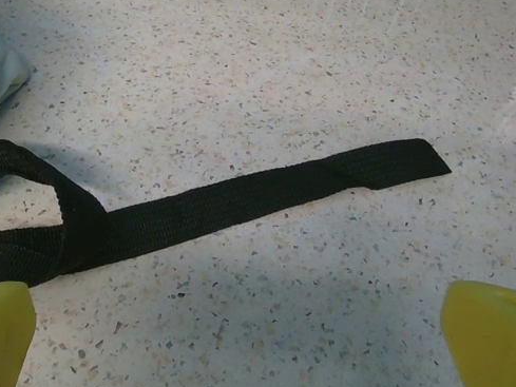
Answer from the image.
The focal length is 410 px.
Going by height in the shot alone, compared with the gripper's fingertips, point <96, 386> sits lower.
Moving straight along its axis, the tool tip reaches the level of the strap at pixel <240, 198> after 10.7 centimetres.
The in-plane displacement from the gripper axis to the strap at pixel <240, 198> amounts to 0.3 centimetres to the right and 4.1 centimetres down.
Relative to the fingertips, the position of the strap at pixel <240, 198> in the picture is higher.
